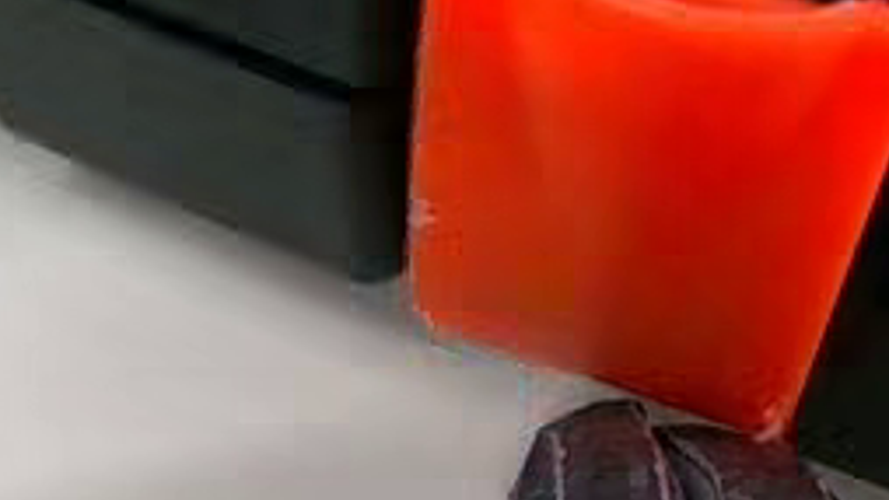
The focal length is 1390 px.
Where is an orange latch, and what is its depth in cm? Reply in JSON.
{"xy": [656, 134], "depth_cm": 7.6}
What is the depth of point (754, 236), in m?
0.080
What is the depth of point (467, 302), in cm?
9.3
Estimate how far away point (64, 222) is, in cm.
12.1
